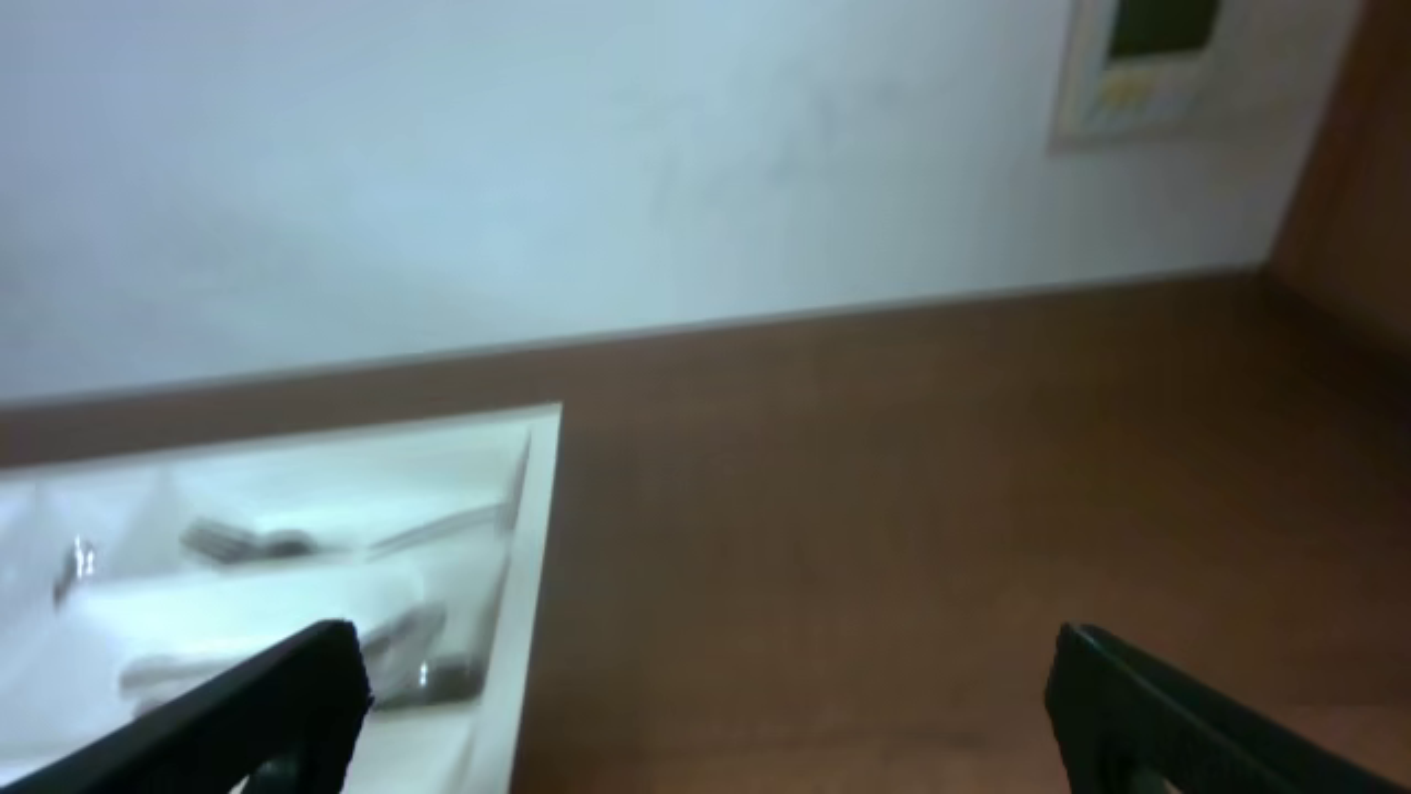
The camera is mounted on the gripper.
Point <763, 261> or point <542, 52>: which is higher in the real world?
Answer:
Point <542, 52>
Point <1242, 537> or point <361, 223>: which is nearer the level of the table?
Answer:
Point <1242, 537>
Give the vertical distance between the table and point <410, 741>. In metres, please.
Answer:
Around 0.037 metres
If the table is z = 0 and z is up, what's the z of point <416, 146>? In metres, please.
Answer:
Around 0.176 metres
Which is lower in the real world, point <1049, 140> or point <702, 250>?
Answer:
Point <702, 250>
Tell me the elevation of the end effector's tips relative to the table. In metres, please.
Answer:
Around 0.237 metres
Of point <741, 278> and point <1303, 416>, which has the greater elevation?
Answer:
Point <741, 278>
